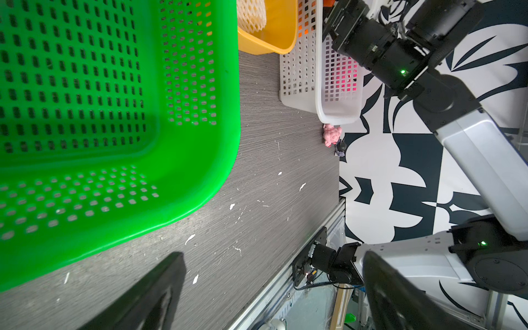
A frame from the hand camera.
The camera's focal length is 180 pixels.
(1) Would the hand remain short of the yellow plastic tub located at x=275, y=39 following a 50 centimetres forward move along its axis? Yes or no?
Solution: No.
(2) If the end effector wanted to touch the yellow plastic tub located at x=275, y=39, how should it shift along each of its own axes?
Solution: 0.011 metres right, then 0.114 metres up, then 0.281 metres forward.
